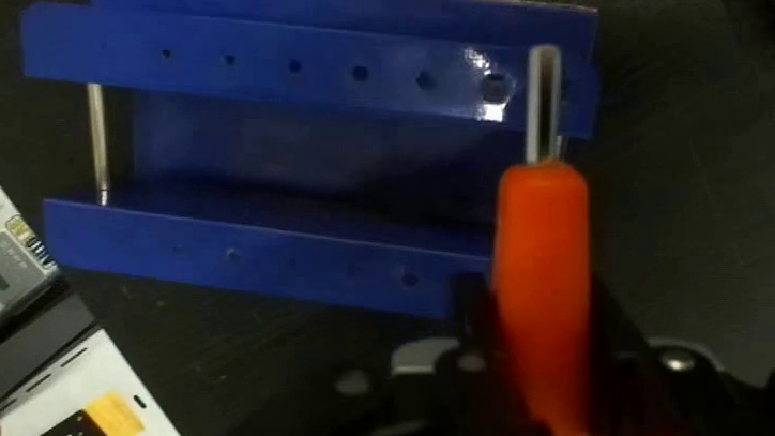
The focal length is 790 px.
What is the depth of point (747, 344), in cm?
40.4
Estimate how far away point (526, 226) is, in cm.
15.0
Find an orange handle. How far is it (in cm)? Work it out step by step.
Pixel: (542, 267)
Opposite edges: (492, 268), (591, 268)
Size in pixels = 591 - 492 = 99 px
Real size ~ 1.9 cm
Distance from the camera = focal length * real size / size in pixels = 790 * 1.9 / 99 = 15.2 cm
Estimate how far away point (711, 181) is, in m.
0.379
